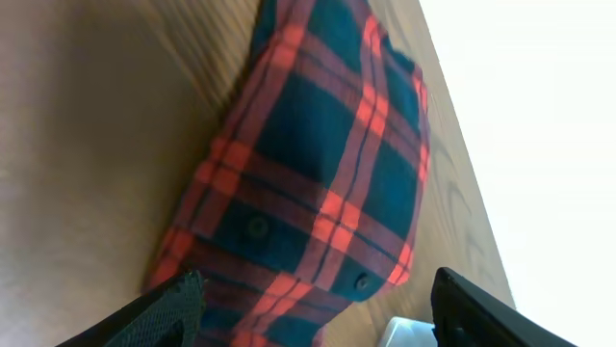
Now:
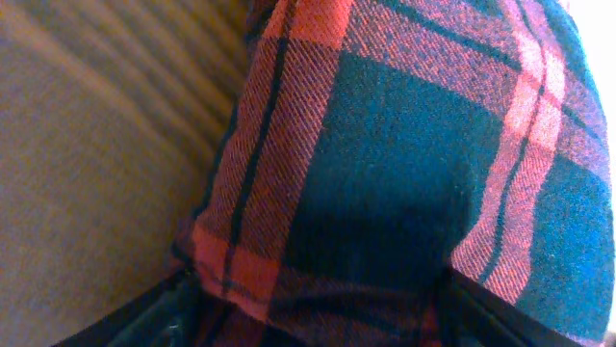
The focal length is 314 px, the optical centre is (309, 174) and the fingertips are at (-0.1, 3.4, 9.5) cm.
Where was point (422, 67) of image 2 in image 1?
[320, 84]
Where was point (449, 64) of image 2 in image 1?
[332, 85]
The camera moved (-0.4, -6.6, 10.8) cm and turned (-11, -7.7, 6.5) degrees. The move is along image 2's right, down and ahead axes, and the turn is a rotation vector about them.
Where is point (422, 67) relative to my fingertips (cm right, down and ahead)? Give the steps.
In image 1: (320, 84)
Lens distortion: small
Corrected for the turn = (320, 84) rotated by (11, 7.7, -6.5) degrees = (350, 9)
Disparity in x = 350 - 422 = -72 px
Pixels from centre = 350 - 309 = 41 px
Depth = (focal length * move right - pixels from centre * move ahead) / disparity = (314 * (-0.4) - 41 * 10.8) / (-72) = (-125.6 - 442.8) / (-72) = -568.4 / (-72) = 7.9 cm
Right of the camera = (x - centre x) * depth / focal length = (422 - 309) * 7.9 / 314 = 2.8 cm
Down from the camera = (y - centre y) * depth / focal length = (67 - 174) * 7.9 / 314 = -2.7 cm
Offset = (right, down, depth) - fingertips = (2.8, -2.7, 7.9) - (-0.1, 3.4, 9.5) = (2.9, -6.1, -1.6) cm
Is that point where the fingertips would close? no
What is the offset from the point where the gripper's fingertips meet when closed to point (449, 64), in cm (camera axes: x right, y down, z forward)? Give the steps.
In image 1: (332, 85)
Lens distortion: small
Corrected for the turn = (332, 85) rotated by (11, 7.7, -6.5) degrees = (364, 8)
Disparity in x = 364 - 449 = -85 px
Pixels from centre = 364 - 309 = 55 px
Depth = (focal length * move right - pixels from centre * move ahead) / disparity = (314 * (-0.4) - 55 * 10.8) / (-85) = (-125.6 - 594) / (-85) = -719.6 / (-85) = 8.5 cm
Right of the camera = (x - centre x) * depth / focal length = (449 - 309) * 8.5 / 314 = 3.8 cm
Down from the camera = (y - centre y) * depth / focal length = (64 - 174) * 8.5 / 314 = -3.0 cm
Offset = (right, down, depth) - fingertips = (3.8, -3.0, 8.5) - (-0.1, 3.4, 9.5) = (3.9, -6.4, -1.0) cm
Is that point where the fingertips would close? no
